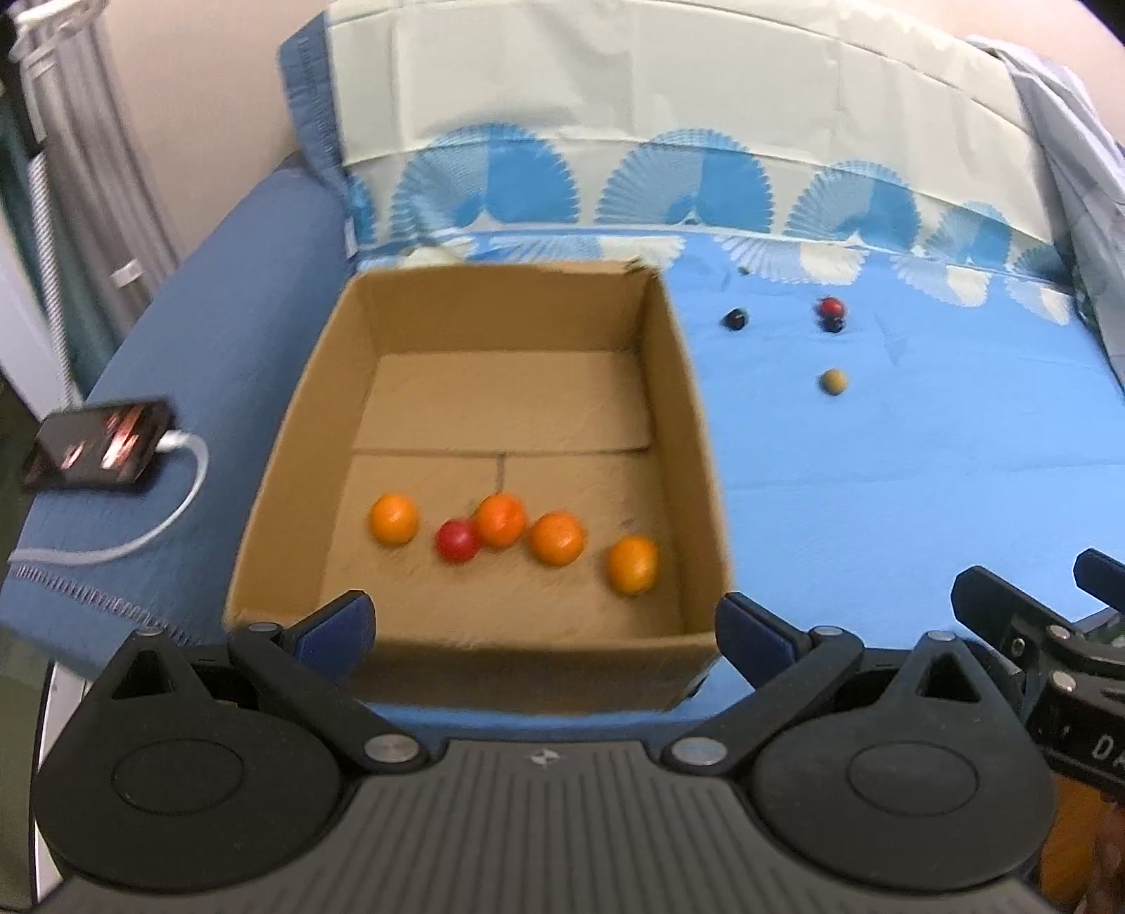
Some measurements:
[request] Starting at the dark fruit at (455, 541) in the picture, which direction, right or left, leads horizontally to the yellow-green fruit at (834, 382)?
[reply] right
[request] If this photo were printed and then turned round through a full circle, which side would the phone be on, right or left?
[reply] left
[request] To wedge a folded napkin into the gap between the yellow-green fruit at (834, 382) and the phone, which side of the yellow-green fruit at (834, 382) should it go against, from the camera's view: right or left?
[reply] left
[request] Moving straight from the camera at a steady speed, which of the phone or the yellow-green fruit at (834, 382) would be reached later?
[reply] the yellow-green fruit
